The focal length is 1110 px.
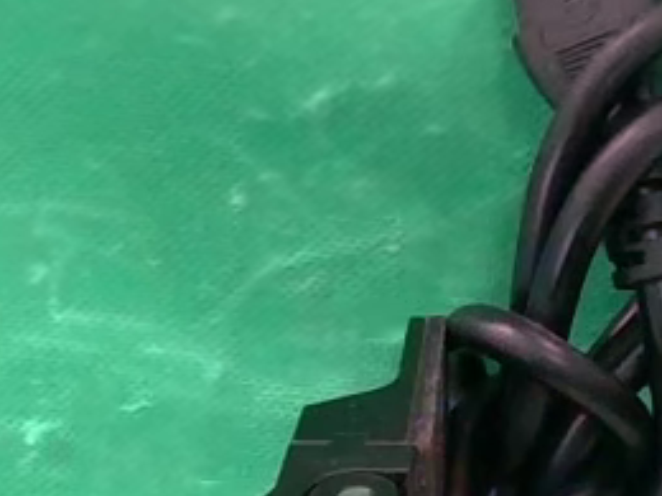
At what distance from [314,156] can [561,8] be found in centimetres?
4.6

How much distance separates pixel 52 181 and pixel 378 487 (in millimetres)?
89

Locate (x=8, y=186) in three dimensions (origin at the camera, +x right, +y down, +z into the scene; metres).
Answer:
(-0.050, -0.009, 0.188)

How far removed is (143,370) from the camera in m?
0.190

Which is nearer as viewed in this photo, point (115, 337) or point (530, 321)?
point (530, 321)

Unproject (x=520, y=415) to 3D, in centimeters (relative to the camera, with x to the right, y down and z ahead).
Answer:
(2.7, 2.4, 15.6)

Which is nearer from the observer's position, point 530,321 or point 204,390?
point 530,321

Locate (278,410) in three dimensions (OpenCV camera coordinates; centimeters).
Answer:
(-0.8, 2.8, 18.8)

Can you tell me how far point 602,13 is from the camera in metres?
0.157

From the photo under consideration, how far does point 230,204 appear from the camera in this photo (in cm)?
18.5

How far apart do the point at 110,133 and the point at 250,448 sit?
5.6cm

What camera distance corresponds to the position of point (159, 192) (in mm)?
186

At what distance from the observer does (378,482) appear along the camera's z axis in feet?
0.408

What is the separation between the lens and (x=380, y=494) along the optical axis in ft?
0.400

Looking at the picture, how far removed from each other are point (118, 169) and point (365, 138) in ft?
0.130

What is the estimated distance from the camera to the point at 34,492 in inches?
7.64

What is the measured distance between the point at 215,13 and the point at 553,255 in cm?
6.8

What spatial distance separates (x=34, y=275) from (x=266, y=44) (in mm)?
53

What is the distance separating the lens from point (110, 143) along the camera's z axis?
0.609ft

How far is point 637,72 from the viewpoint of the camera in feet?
0.493
